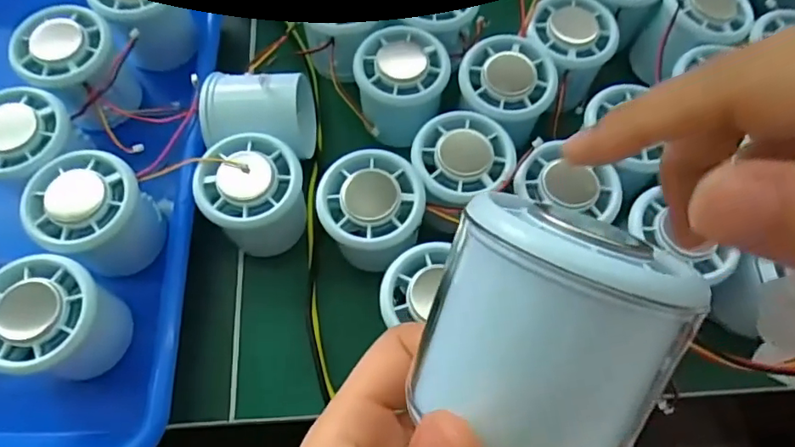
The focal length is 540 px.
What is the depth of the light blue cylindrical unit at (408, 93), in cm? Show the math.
Edges: (402, 25), (402, 147)
Actual size ≈ 7.6 cm
Size in the image = 147 - 25 = 122 px
Depth = focal length * actual size / size in the image = 540 * 7.6 / 122 = 33.6 cm
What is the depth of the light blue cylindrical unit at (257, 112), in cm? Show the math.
Edges: (198, 114), (315, 114)
Actual size ≈ 7.1 cm
Size in the image = 315 - 198 = 117 px
Depth = focal length * actual size / size in the image = 540 * 7.1 / 117 = 32.8 cm
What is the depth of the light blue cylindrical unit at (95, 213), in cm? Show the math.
Edges: (30, 179), (165, 242)
Actual size ≈ 8.2 cm
Size in the image = sqrt((165 - 30)^2 + (242 - 179)^2) = 149 px
Depth = focal length * actual size / size in the image = 540 * 8.2 / 149 = 29.7 cm
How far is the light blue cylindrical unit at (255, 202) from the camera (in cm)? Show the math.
Edges: (250, 132), (251, 255)
Actual size ≈ 7.2 cm
Size in the image = sqrt((251 - 250)^2 + (255 - 132)^2) = 123 px
Depth = focal length * actual size / size in the image = 540 * 7.2 / 123 = 31.6 cm
